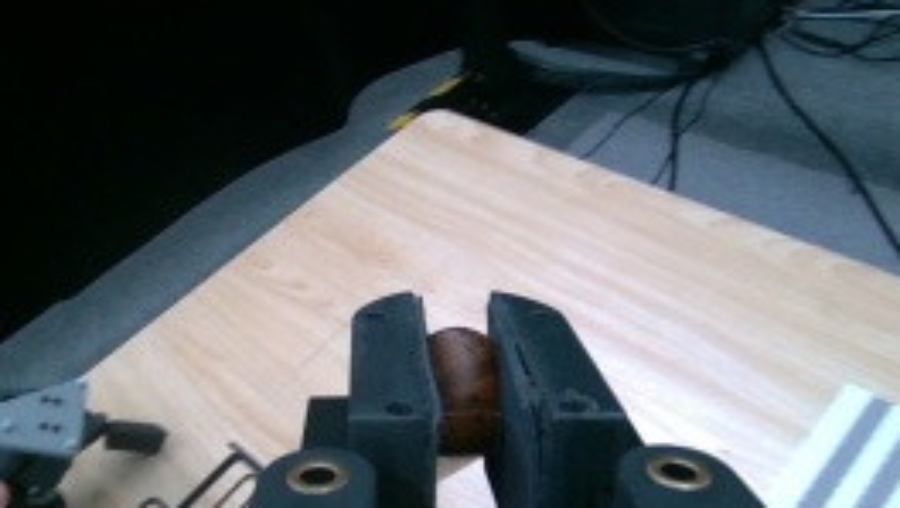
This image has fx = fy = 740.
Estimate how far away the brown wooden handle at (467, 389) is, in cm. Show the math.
Actual span ≈ 1.8 cm
Edges: (460, 330), (475, 455)
Apparent span = √((475 − 460)² + (455 − 330)²) = 126 px
Depth = focal length × actual span ÷ apparent span = 740 × 1.8 ÷ 126 = 10.6 cm
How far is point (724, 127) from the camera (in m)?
1.586
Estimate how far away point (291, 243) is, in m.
0.665
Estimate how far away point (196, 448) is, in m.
0.537
